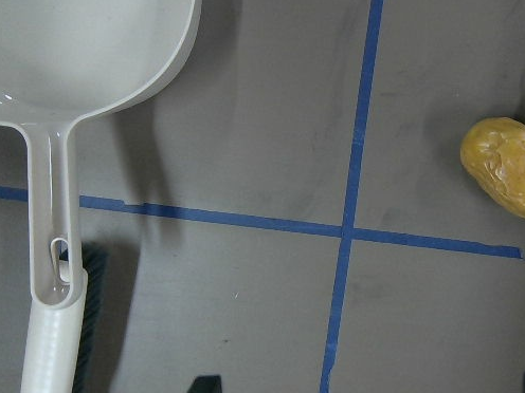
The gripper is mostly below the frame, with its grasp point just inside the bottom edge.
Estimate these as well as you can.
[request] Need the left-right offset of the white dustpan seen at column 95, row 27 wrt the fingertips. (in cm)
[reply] 20.5 cm to the left.
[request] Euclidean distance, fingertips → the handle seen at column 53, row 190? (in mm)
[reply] 277 mm.
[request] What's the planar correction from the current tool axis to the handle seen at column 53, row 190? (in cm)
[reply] 20.5 cm to the left; 5.2 cm up.
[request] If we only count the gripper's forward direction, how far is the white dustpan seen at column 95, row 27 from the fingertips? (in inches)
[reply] 9.8 in.
